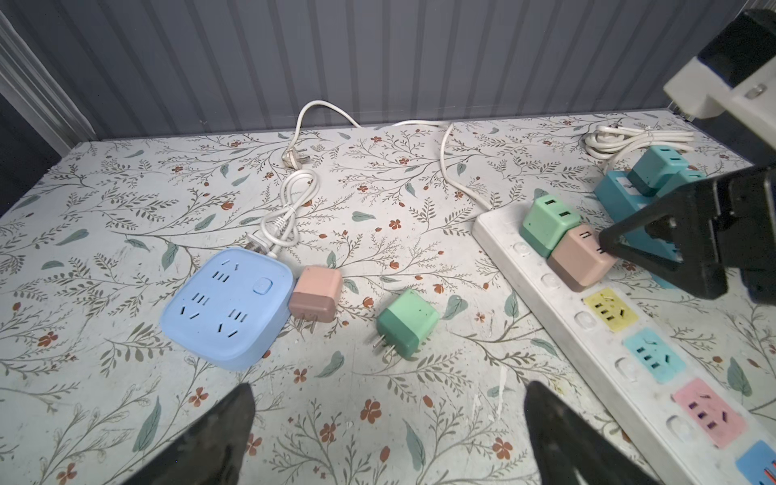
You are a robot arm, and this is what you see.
- If an object at the centre and the green adapter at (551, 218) were listed from left to right, would the green adapter be listed before or after the centre object?
- after
- If a loop walks image rows from top to bottom, which of the blue square socket block at (224, 317) or the green adapter does it hit first?
- the green adapter
- If the robot finishes with the green adapter and moves on to the blue square socket block at (224, 317), is its sideways motion in the image to the left or right?
- left
- To pass between the green plug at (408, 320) and the blue square socket block at (224, 317) without going around either, which side of the green plug should the fingers skim past, right or left?
- left
- Scanning the photo from top to bottom, do you reach the green adapter before the green plug?
- yes
